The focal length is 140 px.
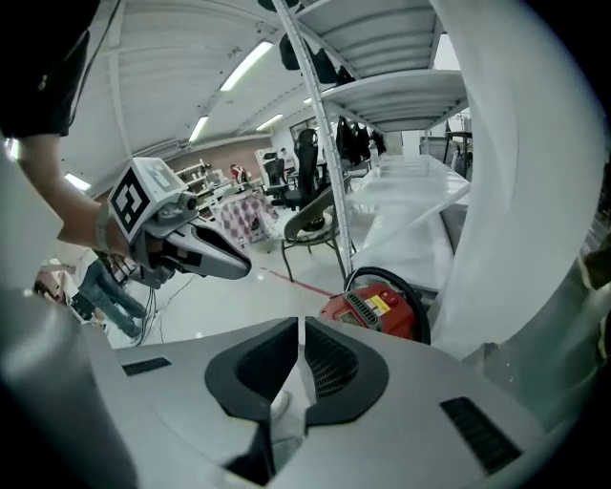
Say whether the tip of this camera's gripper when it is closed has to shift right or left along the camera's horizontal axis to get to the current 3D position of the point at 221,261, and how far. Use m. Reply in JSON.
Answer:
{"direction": "left", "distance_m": 0.089}

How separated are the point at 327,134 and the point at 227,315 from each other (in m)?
1.246

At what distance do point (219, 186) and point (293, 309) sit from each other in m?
2.682

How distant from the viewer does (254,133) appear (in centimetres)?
383.3

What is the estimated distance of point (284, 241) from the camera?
899 mm

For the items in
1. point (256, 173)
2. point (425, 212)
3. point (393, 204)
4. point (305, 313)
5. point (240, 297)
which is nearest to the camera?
point (425, 212)

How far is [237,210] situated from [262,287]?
2.320ft

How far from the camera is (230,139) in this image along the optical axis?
3404 millimetres

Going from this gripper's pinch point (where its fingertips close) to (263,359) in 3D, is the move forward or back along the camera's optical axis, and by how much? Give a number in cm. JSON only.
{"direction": "back", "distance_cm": 4.3}

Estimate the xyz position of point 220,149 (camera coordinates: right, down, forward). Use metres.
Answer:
(-2.435, -2.641, 3.322)

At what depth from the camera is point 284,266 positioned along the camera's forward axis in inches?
49.74

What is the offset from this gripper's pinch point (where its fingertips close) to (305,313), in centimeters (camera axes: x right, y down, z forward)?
(0.7, 38.7, 72.9)

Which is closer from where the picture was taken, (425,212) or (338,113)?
(425,212)

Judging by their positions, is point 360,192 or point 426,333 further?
point 360,192

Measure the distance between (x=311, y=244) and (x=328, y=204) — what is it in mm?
257

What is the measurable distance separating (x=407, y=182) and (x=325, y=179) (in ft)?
3.924

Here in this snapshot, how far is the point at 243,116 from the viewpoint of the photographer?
2901mm

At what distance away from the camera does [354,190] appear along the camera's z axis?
65.1 cm

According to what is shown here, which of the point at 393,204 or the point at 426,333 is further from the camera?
the point at 393,204

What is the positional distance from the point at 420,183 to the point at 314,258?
0.945 meters

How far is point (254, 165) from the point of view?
4.136 m

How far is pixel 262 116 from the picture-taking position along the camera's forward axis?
3045 millimetres

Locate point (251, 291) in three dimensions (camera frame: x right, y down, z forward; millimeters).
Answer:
(-441, 401, 1097)

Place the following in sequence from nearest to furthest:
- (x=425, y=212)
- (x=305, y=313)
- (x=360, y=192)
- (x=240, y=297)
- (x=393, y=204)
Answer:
(x=425, y=212), (x=393, y=204), (x=360, y=192), (x=305, y=313), (x=240, y=297)

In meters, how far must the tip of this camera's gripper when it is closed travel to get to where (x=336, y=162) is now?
0.511

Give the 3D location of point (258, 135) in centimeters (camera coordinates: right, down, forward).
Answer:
(-156.0, -351.6, 396.1)

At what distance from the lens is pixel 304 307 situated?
2.888 ft
